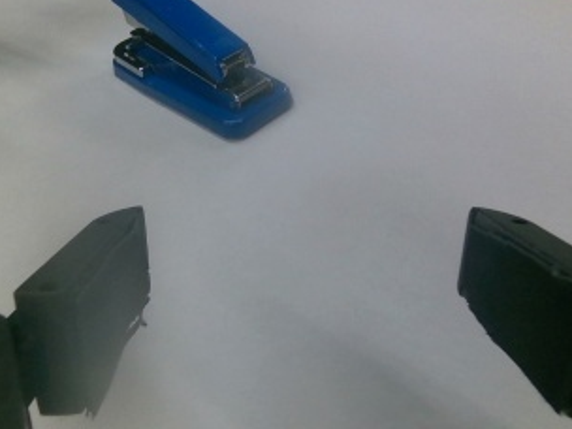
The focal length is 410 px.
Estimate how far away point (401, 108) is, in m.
0.224
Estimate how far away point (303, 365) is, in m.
0.136
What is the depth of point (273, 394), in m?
0.131
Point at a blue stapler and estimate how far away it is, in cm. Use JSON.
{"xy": [183, 57], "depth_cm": 24.0}
